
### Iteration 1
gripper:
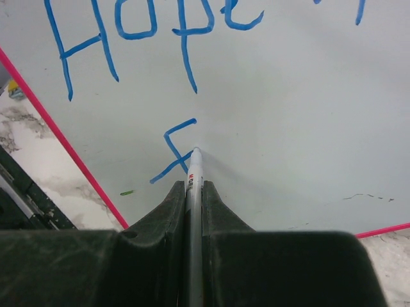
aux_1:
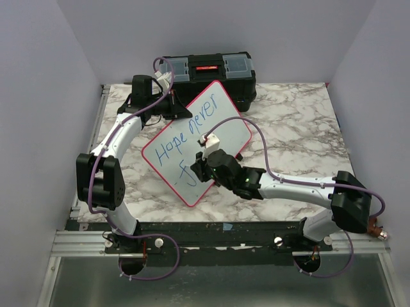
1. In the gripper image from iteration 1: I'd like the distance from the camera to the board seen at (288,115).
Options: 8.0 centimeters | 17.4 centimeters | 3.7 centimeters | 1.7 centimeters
17.4 centimeters

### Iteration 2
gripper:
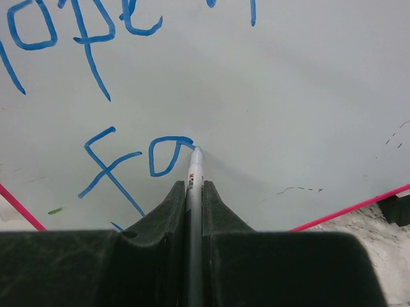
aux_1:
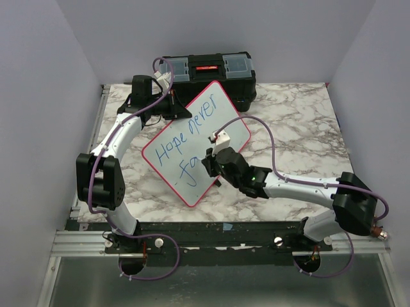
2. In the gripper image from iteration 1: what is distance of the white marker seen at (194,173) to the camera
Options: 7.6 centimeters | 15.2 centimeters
15.2 centimeters
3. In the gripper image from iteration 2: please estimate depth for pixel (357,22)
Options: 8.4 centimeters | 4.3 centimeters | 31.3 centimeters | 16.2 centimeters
16.2 centimeters
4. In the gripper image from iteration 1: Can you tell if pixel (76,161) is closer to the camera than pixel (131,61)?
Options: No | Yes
No
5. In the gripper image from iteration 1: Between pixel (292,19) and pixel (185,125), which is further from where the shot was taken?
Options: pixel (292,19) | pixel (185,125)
pixel (185,125)
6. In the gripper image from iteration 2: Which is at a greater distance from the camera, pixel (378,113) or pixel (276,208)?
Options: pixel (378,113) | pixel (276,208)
pixel (276,208)
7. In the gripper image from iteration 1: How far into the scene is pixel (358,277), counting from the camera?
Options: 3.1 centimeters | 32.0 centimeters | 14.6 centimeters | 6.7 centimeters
3.1 centimeters
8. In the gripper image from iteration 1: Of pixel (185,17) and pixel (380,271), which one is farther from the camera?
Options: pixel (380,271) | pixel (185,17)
pixel (380,271)
